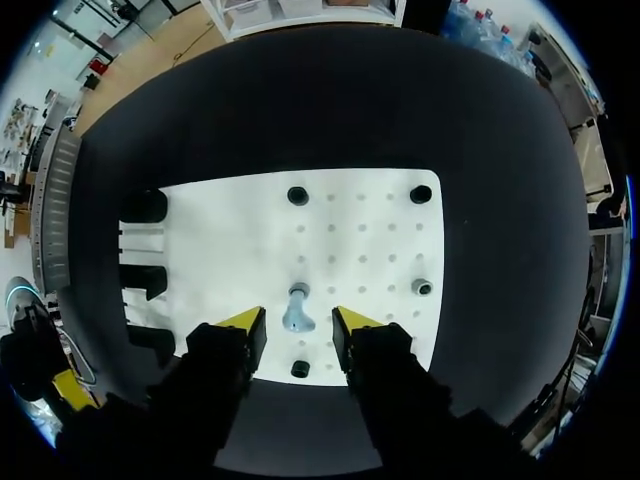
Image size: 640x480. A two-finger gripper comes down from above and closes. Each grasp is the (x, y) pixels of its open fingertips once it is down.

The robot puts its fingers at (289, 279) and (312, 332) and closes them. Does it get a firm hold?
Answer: Yes

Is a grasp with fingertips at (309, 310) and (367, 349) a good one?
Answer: No

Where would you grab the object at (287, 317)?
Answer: [[275, 315], [326, 293]]

